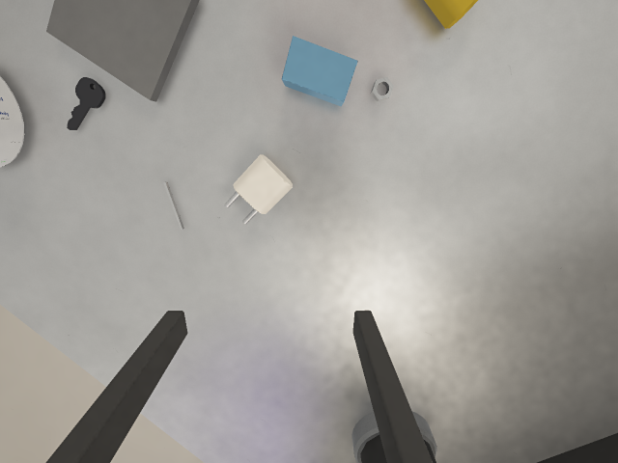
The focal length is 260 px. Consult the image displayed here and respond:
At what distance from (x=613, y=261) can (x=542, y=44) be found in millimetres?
191

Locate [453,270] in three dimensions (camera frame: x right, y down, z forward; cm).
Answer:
(12.8, 3.5, 22.7)

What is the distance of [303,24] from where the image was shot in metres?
0.171

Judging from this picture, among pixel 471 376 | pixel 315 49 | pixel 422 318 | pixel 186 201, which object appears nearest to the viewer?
pixel 315 49

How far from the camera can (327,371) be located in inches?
10.56

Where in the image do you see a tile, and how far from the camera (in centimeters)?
[126,37], 16.9 centimeters

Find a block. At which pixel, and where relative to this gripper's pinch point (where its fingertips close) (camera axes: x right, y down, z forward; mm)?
[318,71], offset (20, -135, 62)

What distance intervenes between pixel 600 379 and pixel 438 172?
28.7cm

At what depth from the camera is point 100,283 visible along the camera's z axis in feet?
0.788

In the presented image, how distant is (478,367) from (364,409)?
0.128 metres

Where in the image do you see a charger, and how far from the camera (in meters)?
(261,186), 0.188 meters

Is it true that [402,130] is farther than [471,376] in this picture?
No

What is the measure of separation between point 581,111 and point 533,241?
10.0 centimetres

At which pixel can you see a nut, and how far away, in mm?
(388, 89), 177 mm

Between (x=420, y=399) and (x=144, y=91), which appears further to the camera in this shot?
(x=420, y=399)

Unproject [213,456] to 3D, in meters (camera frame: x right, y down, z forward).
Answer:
(-0.118, 0.280, 0.318)

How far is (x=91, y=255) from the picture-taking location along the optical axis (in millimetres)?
231

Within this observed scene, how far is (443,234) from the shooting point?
0.709 feet

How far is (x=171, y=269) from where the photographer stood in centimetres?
23.4

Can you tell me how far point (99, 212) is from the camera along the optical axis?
0.217 meters

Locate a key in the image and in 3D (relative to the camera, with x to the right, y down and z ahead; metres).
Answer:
[86,100], at (-0.163, -0.096, 0.187)

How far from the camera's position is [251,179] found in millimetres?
186
